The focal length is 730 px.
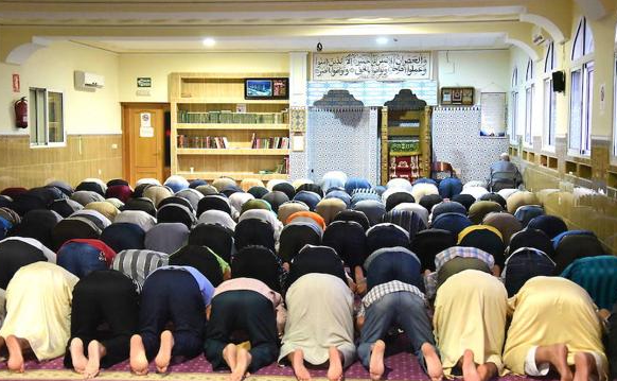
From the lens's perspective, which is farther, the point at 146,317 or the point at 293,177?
the point at 293,177

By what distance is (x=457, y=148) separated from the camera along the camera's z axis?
1386 centimetres

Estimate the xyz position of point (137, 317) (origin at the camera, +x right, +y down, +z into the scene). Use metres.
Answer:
(-1.13, 0.84, 4.84)

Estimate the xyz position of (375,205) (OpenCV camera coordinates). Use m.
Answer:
(0.78, 0.17, 8.50)

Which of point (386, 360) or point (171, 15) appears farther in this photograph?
point (171, 15)

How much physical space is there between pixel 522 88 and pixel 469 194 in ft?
12.0

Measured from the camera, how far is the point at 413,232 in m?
7.79

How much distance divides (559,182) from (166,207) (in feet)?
15.2

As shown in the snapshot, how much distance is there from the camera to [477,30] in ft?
34.3

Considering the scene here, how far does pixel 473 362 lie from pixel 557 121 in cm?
542

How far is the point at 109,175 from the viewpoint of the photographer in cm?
1438

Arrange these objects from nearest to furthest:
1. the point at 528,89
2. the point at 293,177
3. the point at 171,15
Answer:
1. the point at 171,15
2. the point at 528,89
3. the point at 293,177

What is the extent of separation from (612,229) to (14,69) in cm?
856

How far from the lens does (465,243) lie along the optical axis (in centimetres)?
656

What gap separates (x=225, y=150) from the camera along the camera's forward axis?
14516mm

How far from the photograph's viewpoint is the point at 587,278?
17.3ft

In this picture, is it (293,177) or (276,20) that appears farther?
(293,177)

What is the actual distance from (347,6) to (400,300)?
4759mm

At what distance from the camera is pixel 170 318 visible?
4924mm

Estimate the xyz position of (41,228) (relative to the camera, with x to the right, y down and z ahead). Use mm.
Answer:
(-2622, 375, 7168)

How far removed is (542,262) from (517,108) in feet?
25.8

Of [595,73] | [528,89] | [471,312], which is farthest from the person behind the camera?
[528,89]

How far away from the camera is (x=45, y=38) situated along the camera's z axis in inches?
423
